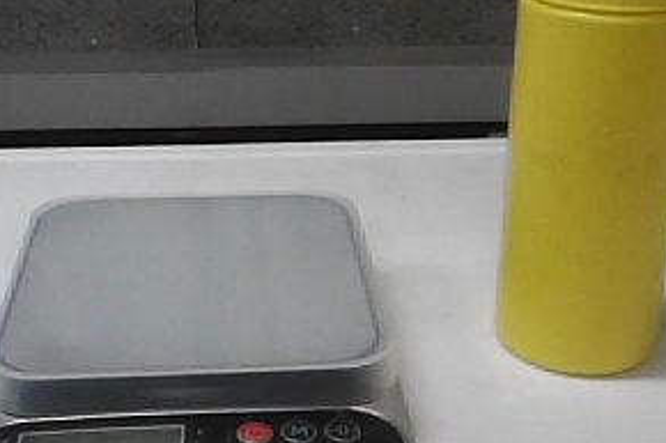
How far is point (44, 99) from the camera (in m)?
0.667
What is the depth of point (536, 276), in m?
0.428
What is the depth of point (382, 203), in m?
0.585
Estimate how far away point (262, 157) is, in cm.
64.3
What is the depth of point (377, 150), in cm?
64.8
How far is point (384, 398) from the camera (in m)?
0.383
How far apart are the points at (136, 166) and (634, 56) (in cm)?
32.1
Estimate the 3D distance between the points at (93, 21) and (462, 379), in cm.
31.6
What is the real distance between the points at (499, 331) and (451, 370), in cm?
3.4
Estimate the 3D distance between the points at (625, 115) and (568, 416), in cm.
10.9
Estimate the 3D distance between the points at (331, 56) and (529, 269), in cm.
26.9
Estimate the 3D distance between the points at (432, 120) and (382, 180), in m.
0.085
